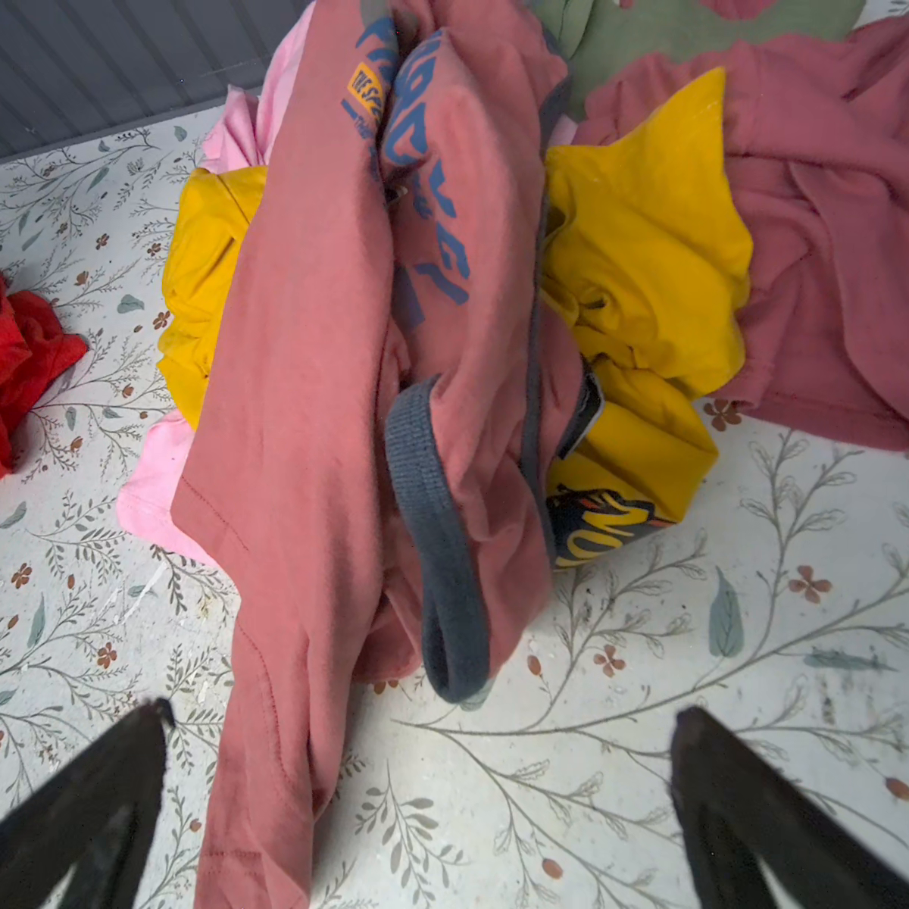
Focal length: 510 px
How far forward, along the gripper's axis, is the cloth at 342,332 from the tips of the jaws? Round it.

12 cm ahead.

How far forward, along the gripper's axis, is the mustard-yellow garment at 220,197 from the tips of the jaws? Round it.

27 cm ahead.

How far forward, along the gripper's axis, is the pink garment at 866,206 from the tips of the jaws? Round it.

17 cm ahead.

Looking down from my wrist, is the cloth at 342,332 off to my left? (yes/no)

yes

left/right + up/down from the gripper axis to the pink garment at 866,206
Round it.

The sideways and vertical offset from the gripper's axis to the pink garment at 866,206 is 19 cm to the right and 7 cm up.

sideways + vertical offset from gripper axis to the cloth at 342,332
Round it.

The sideways and vertical offset from the gripper's axis to the cloth at 342,332 is 3 cm to the left and 4 cm up.

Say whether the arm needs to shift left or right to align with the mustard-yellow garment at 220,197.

Left, that's it.

